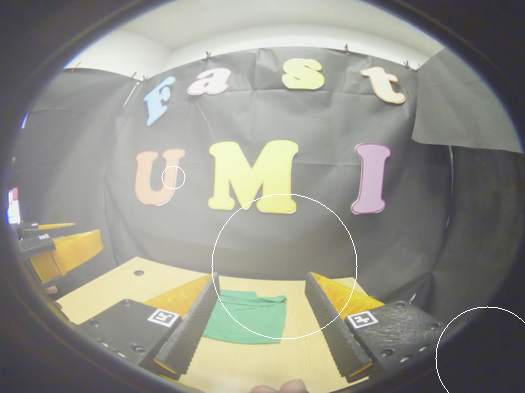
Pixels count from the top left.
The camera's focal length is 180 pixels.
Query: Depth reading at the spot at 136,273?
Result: roughly 563 millimeters
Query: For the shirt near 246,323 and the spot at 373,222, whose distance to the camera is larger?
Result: the spot at 373,222
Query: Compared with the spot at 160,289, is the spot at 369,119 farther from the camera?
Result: yes
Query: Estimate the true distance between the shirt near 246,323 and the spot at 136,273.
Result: roughly 549 millimeters
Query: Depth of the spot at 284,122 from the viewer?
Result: roughly 664 millimeters
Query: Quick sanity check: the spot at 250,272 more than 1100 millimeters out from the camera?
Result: no
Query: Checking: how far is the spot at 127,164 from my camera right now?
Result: roughly 740 millimeters
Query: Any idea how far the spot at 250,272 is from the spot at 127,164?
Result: roughly 905 millimeters
